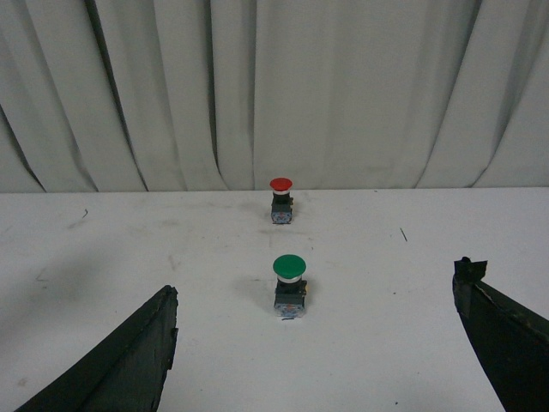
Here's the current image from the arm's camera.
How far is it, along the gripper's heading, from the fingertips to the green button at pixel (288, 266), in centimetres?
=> 23 centimeters ahead.
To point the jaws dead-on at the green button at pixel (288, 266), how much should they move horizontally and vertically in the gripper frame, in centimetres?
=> Move the gripper 1 centimeter right and 18 centimeters down.
